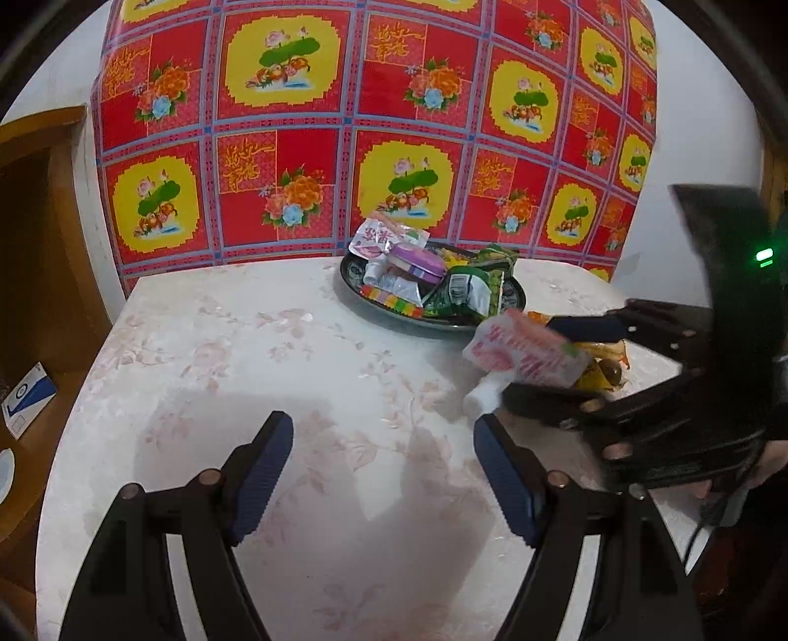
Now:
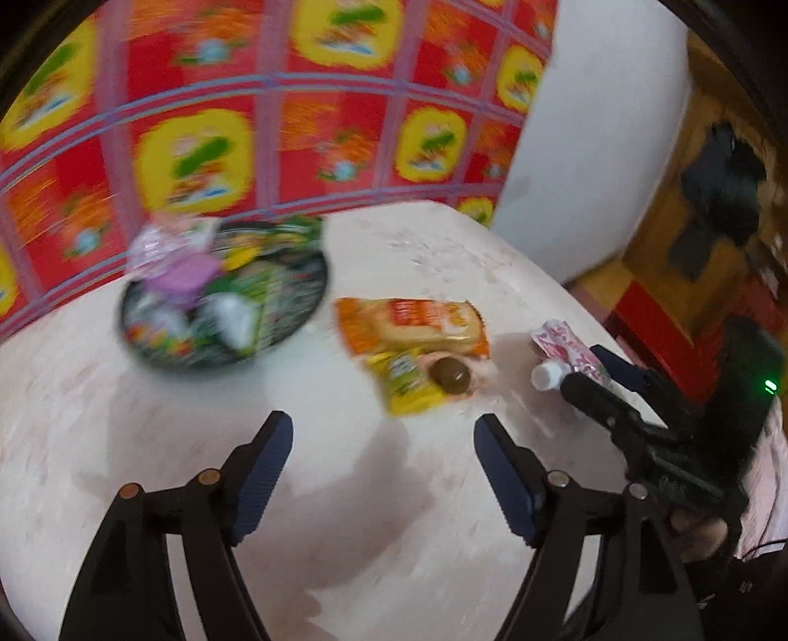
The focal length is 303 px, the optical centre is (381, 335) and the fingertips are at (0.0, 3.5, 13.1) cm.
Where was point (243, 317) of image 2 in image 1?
[484, 296]
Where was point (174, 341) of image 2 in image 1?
[410, 305]
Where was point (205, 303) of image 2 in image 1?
[450, 280]
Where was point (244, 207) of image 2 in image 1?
[437, 233]
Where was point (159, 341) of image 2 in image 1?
[395, 302]
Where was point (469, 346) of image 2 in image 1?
[617, 356]
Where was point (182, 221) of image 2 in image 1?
[398, 225]
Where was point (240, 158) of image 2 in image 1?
[441, 191]
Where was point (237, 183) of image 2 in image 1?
[435, 211]
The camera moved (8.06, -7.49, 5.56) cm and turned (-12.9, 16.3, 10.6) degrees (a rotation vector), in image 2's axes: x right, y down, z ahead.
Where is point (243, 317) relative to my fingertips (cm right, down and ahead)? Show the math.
In image 1: (484, 296)
Lens distortion: too large to triangulate
Estimated depth ≈ 15.5 cm
Right of the camera ≈ -7.7 cm
Down from the camera ≈ -1.0 cm
Offset = (right, down, depth) - fingertips = (-7.7, -1.0, 15.5) - (0.0, 3.5, 13.1) = (-7.7, -4.5, 2.4) cm
Between the fingers? no
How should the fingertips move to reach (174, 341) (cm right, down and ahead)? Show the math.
In image 1: (410, 305)
Lens distortion: too large to triangulate
Estimated depth ≈ 16.1 cm
Right of the camera ≈ -13.3 cm
Down from the camera ≈ 0.4 cm
Offset = (right, down, depth) - fingertips = (-13.3, 0.4, 16.1) - (0.0, 3.5, 13.1) = (-13.3, -3.1, 3.0) cm
Between the fingers? no
